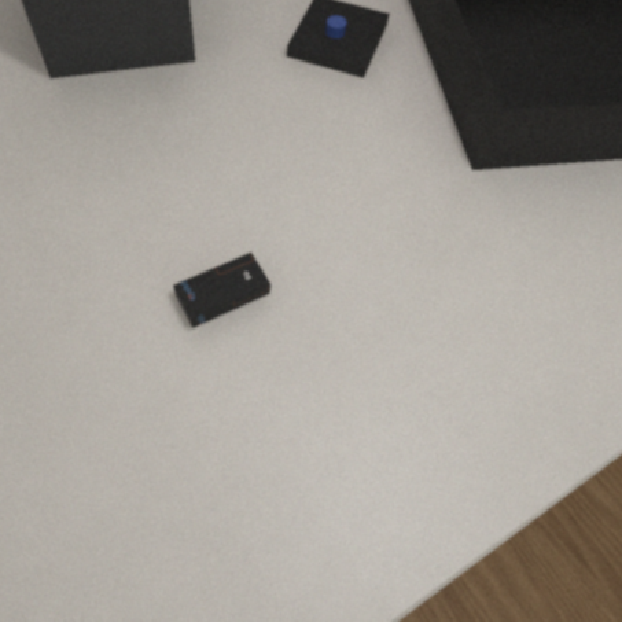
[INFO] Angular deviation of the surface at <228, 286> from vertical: 90 degrees
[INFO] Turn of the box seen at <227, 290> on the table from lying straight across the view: 30 degrees
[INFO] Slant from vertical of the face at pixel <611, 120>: 0 degrees
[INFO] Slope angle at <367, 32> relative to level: 0 degrees
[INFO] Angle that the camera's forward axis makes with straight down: 28 degrees
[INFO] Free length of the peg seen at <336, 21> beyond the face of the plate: 1 cm
